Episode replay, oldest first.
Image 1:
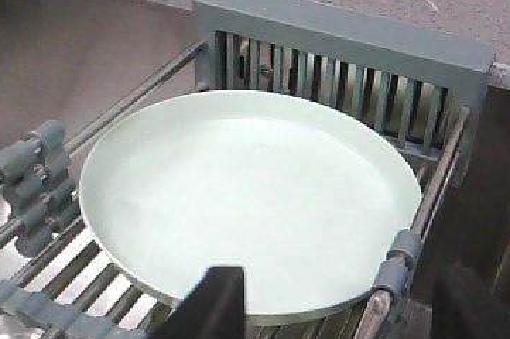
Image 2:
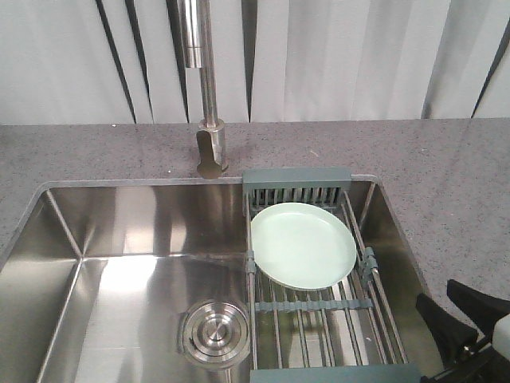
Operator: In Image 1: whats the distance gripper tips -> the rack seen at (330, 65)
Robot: 0.334 metres.
